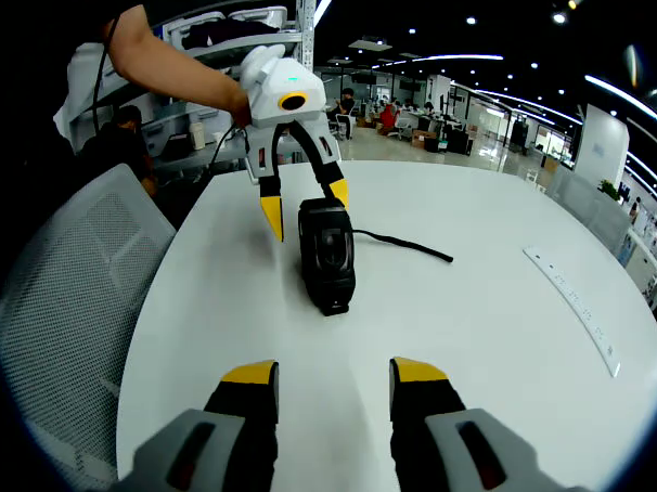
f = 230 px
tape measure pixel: (326, 251)
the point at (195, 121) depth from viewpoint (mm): 1013
